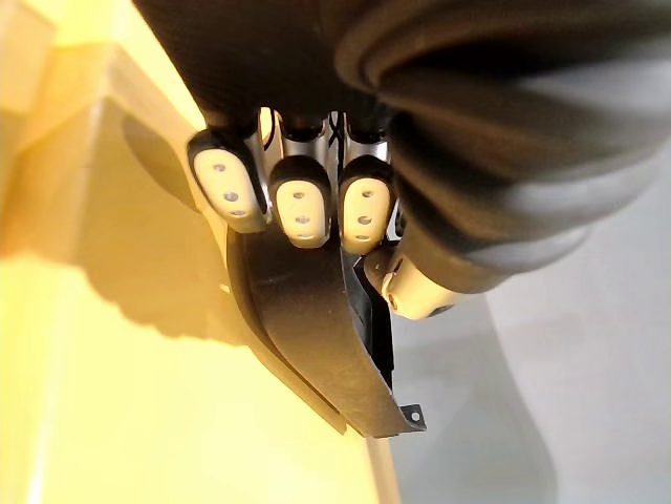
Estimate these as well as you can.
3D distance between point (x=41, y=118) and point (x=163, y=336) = 2.6 in
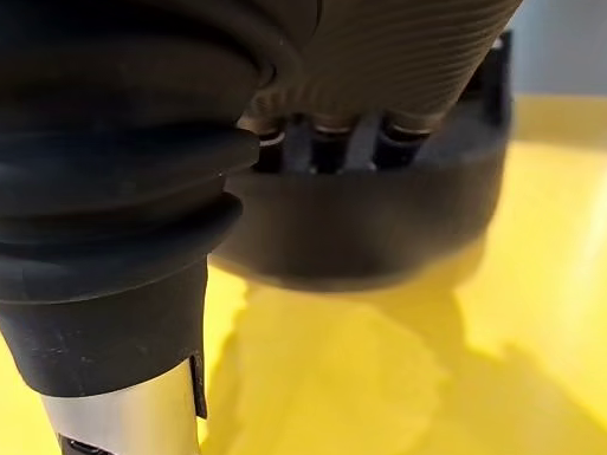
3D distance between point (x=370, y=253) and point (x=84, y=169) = 4.7 in
